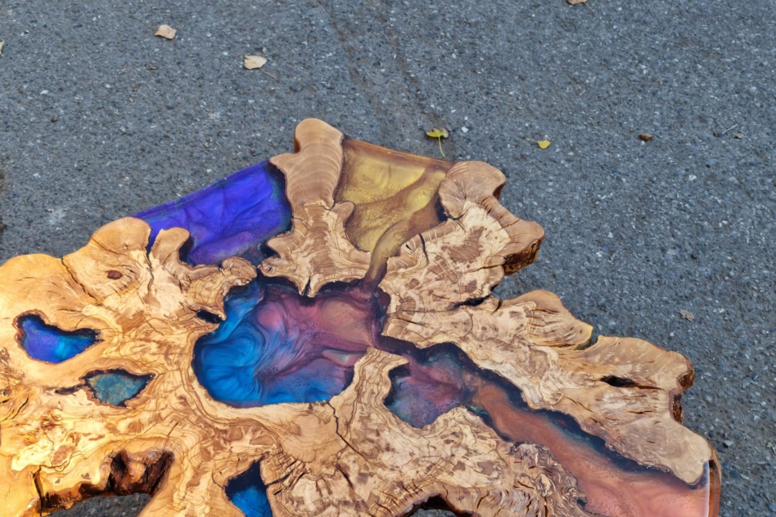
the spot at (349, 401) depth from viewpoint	1.479 meters
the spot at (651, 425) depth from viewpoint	1.460 meters
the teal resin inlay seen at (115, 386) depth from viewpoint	1.485 meters
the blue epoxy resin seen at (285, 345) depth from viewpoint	1.541 meters
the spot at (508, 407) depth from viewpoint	1.480 meters
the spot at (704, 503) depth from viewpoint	1.398 meters
